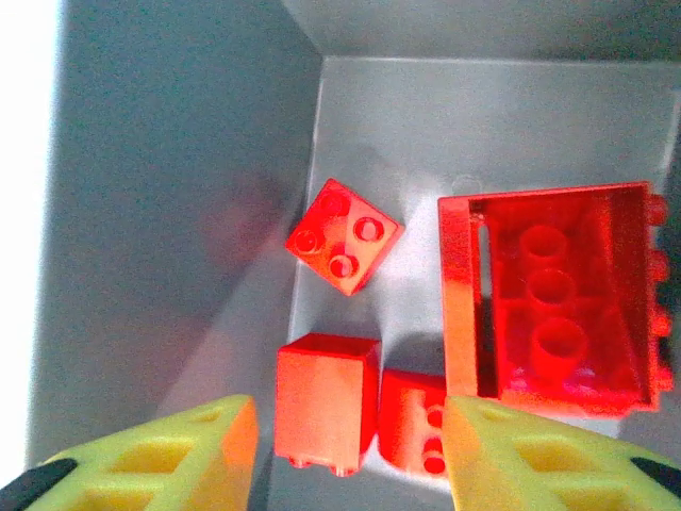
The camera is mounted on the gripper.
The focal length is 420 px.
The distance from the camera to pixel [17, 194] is 68 millimetres.
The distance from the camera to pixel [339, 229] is 153 millimetres.
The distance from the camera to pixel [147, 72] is 84 millimetres.
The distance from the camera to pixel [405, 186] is 163 millimetres.
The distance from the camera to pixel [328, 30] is 146 millimetres.
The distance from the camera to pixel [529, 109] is 150 millimetres.
